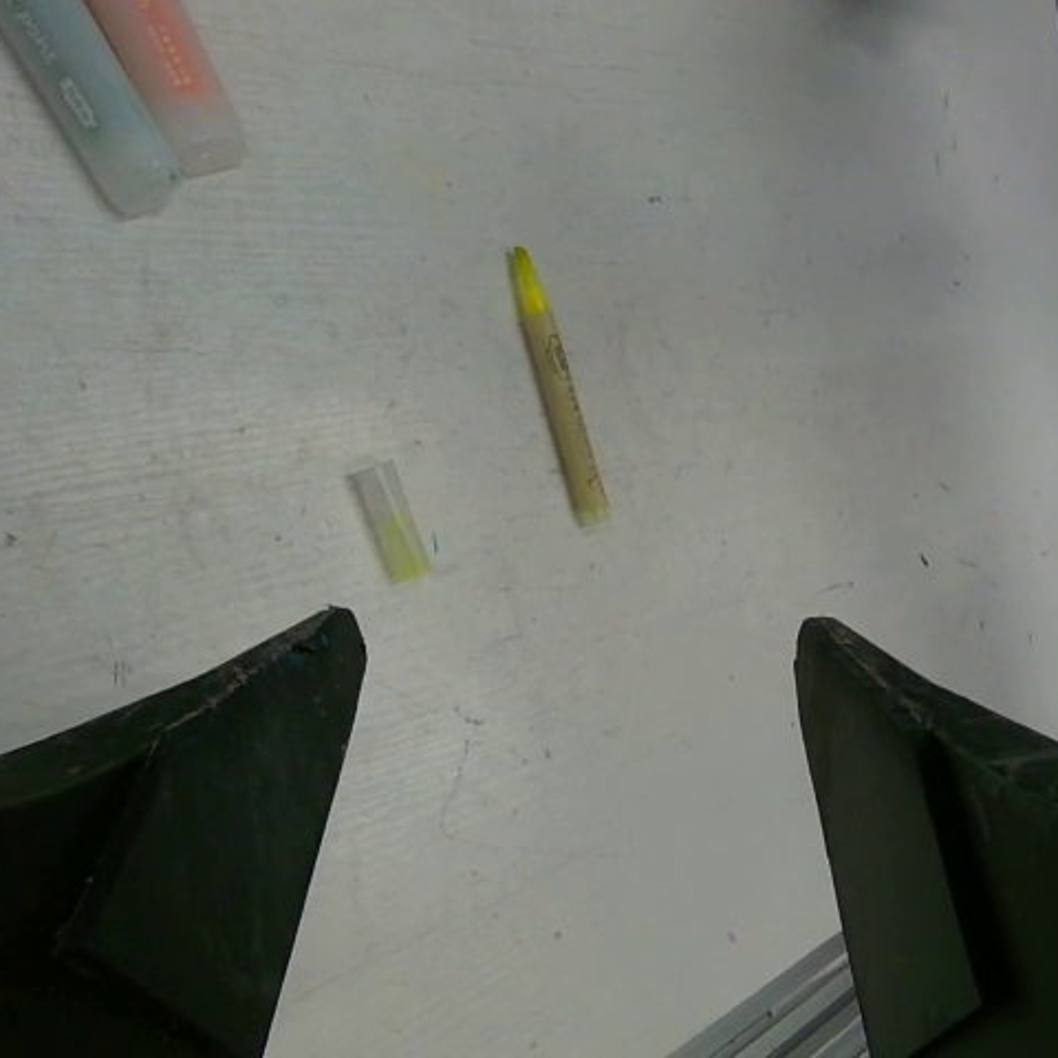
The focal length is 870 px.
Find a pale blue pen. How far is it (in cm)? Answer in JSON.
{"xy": [56, 38], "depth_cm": 23.1}
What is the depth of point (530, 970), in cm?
30.8
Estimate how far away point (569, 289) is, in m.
0.34
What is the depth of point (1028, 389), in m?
0.53
